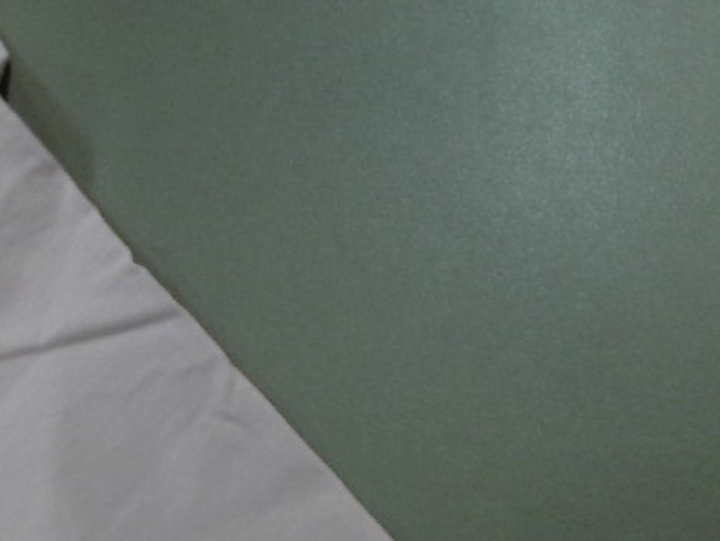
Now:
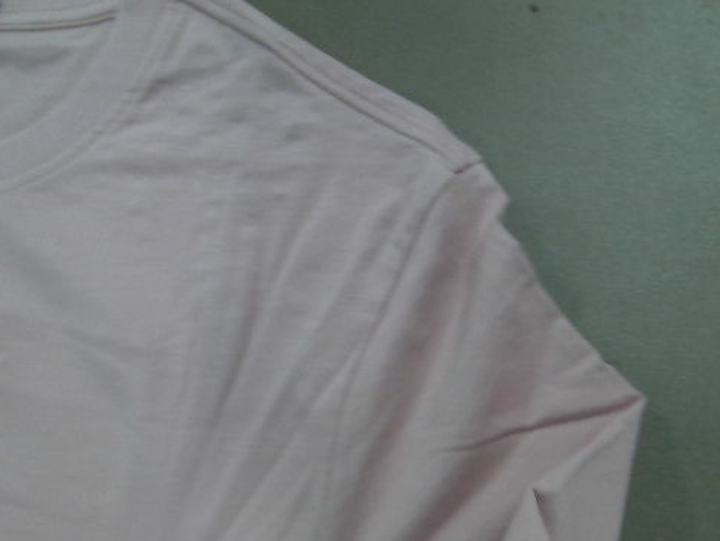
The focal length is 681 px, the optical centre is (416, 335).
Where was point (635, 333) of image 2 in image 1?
[181, 212]
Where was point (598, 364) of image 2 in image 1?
[135, 254]
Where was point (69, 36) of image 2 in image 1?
out of view
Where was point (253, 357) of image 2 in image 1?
out of view
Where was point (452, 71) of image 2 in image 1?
out of view
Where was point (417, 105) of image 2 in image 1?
out of view
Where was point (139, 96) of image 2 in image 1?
out of view
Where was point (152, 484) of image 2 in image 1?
out of view
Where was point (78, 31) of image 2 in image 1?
out of view
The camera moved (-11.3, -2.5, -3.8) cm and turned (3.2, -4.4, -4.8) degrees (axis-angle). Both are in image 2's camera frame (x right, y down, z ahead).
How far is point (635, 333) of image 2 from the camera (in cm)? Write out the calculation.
Match in image 1: (181, 212)
Lens distortion: small
Without the rotation = (181, 212) rotated by (-3.2, 4.4, 4.8) degrees = (249, 237)
Disparity in x = 249 − 635 = -386 px
Pixels from centre = 249 − 416 = -167 px
Depth = (focal length × move right − pixels from centre × move ahead) ÷ disparity = (681 × (-11.3) − (-167) × (-3.8)) ÷ (-386) = (-7695.3 − 634.6) ÷ (-386) = -8329.9 ÷ (-386) = 21.6 cm
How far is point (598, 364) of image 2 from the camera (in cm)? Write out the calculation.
Match in image 1: (135, 254)
Lens distortion: small
Without the rotation = (135, 254) rotated by (-3.2, 4.4, 4.8) degrees = (202, 274)
Disparity in x = 202 − 598 = -396 px
Pixels from centre = 202 − 416 = -214 px
Depth = (focal length × move right − pixels from centre × move ahead) ÷ disparity = (681 × (-11.3) − (-214) × (-3.8)) ÷ (-396) = (-7695.3 − 813.2) ÷ (-396) = -8508.5 ÷ (-396) = 21.5 cm
